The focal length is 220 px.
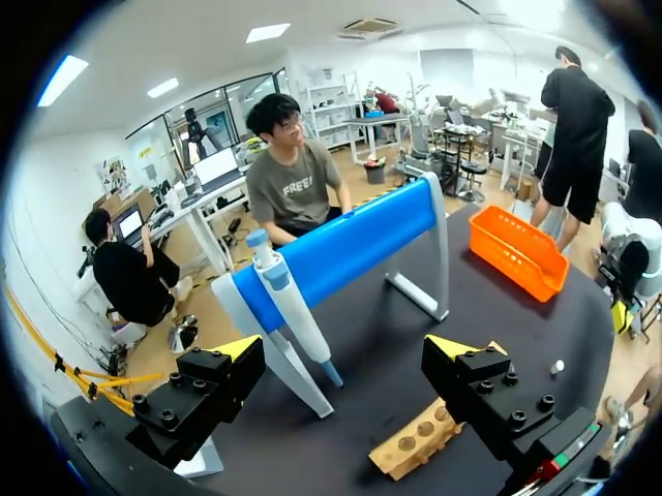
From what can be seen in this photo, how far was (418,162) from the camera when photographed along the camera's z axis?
7.766ft

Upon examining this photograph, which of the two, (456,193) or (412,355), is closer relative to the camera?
(412,355)

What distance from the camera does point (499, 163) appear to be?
8.457 ft

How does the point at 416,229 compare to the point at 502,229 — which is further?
the point at 502,229

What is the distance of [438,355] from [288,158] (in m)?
0.872

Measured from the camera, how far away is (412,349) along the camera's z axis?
366 millimetres

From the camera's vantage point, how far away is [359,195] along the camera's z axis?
2.478 meters

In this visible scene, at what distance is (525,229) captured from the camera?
17.29 inches

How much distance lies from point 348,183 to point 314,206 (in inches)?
78.92

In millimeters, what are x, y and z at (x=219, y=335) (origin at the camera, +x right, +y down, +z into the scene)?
(-881, 553, 1343)

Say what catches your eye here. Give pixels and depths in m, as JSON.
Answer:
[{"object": "blue stand", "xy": [352, 243], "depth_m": 0.228}, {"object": "pipette", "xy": [293, 310], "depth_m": 0.178}]

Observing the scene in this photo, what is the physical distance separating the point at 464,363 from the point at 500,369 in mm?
15

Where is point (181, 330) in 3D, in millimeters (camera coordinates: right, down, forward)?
(-1266, 564, 1329)

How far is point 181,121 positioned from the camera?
3380 millimetres

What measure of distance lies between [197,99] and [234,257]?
4639 mm

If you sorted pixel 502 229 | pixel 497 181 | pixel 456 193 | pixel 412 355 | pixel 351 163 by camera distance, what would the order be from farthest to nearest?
pixel 351 163 > pixel 497 181 > pixel 456 193 > pixel 502 229 > pixel 412 355

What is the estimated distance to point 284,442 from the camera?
262 mm

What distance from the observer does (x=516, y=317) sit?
1.153 feet
